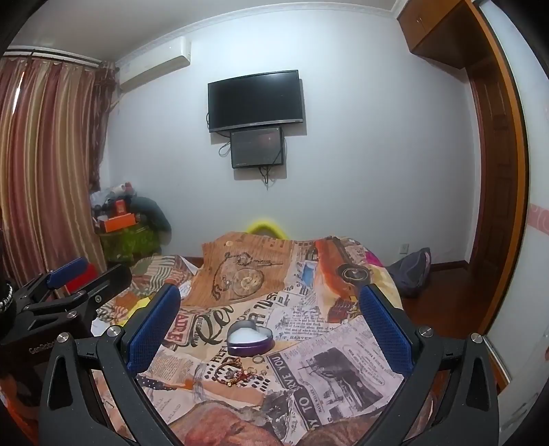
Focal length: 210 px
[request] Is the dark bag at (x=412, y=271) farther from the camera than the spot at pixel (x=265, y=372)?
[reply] Yes.
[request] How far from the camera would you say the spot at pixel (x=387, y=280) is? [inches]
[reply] 29.0
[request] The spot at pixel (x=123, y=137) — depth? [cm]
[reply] 171.0
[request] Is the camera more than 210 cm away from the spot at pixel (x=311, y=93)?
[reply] No.
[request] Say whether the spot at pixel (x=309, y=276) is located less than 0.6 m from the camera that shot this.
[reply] No.
